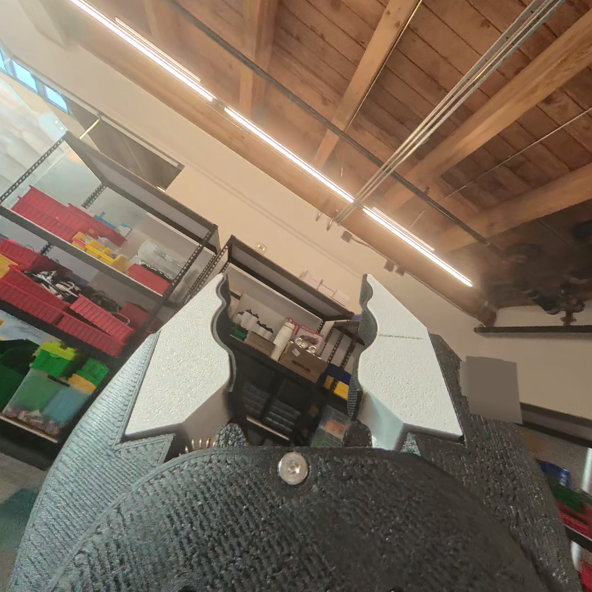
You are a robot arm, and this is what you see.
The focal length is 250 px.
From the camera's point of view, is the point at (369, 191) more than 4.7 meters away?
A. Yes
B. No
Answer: B
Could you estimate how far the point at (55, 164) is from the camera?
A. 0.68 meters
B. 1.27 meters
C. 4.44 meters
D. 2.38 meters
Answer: D
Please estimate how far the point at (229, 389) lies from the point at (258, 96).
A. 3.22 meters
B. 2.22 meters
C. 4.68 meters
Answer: A
